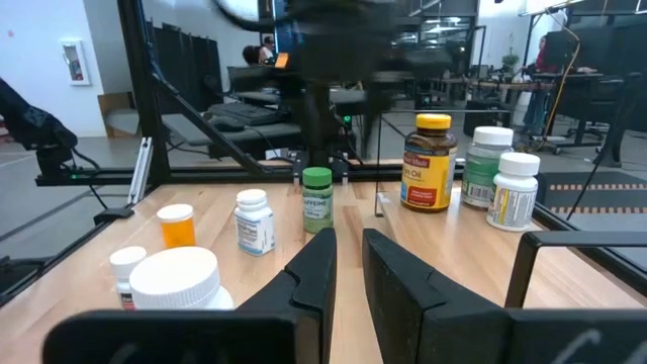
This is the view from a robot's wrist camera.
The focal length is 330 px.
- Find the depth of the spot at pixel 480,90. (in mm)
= 4320
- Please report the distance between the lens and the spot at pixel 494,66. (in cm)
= 433.1
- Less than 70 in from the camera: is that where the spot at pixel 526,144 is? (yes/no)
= no
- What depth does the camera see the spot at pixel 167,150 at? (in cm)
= 73.7
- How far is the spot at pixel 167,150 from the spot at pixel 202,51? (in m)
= 4.799
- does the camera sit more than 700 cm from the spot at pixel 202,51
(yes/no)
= no
